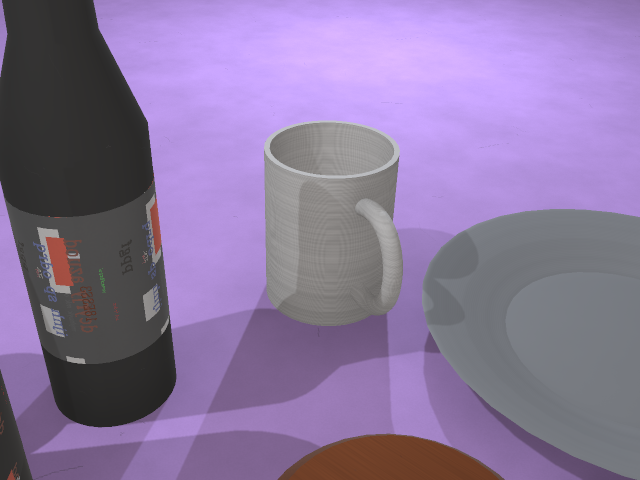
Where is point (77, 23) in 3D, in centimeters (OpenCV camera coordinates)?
(-8.6, -7.7, 24.5)

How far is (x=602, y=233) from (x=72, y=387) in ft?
1.112

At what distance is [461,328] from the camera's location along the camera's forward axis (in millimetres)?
371

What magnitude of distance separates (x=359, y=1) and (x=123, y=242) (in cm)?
83.7

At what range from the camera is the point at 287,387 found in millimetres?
351

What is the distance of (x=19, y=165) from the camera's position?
0.254 metres

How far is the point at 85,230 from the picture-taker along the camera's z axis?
0.881 feet

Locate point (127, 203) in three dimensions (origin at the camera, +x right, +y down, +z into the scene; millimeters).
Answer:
(-76, -14, 274)

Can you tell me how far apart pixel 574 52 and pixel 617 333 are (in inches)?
21.77

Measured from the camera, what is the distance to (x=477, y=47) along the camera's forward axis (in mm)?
849

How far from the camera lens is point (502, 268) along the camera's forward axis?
0.429 meters

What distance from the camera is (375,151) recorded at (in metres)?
0.398

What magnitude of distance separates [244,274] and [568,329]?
0.194 m

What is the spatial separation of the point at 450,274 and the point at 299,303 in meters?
0.092

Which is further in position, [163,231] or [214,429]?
[163,231]

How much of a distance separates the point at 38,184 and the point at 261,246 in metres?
0.215

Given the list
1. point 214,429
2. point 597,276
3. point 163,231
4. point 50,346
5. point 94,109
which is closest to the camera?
point 94,109

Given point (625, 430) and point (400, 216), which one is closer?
point (625, 430)

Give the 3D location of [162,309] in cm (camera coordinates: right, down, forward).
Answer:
(-7.2, 3.2, 31.8)

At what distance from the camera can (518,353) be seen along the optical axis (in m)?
0.372

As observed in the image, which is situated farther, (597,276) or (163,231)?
(163,231)

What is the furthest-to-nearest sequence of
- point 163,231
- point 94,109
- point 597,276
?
point 163,231
point 597,276
point 94,109

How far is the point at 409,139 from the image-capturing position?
613mm
